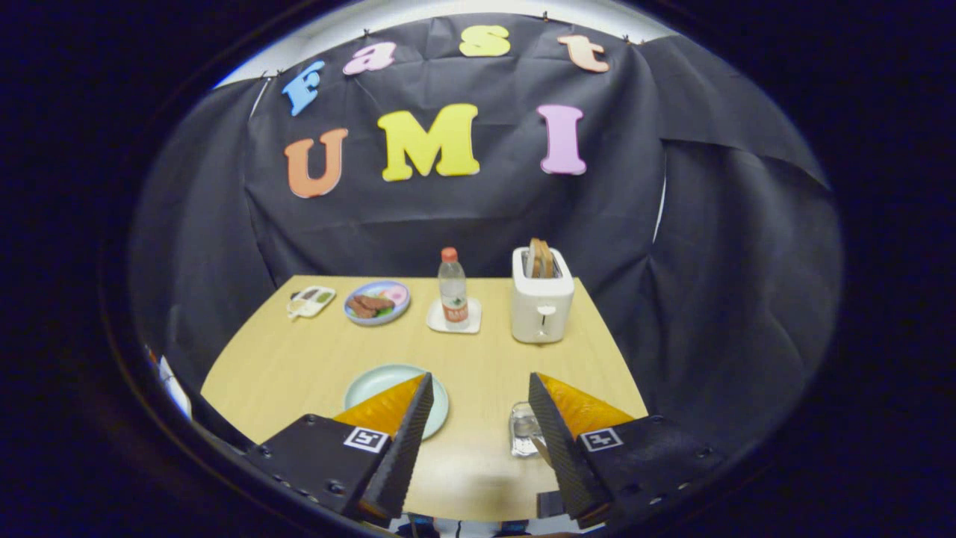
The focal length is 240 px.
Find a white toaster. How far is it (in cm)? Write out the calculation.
Location: (542, 296)
Endpoints: (512, 294), (573, 295)
Apparent span = √((573 - 512)² + (295 - 294)²) = 61 px
Real span ≈ 12.2 cm
Depth = focal length · real span / apparent span = 240 · 12.2 / 61 = 48.0 cm
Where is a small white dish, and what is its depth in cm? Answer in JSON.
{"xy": [436, 322], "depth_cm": 60.7}
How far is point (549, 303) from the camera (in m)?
0.458
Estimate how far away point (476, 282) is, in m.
0.788
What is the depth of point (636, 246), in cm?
80.6
